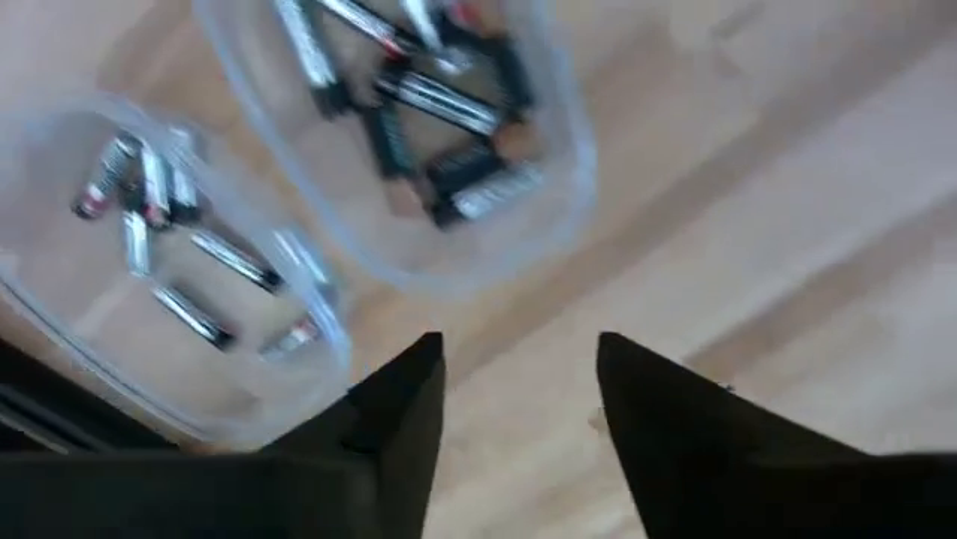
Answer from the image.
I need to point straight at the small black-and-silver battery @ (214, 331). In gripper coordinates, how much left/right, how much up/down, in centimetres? 15 left and 5 down
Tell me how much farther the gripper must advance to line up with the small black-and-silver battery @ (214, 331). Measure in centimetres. 12
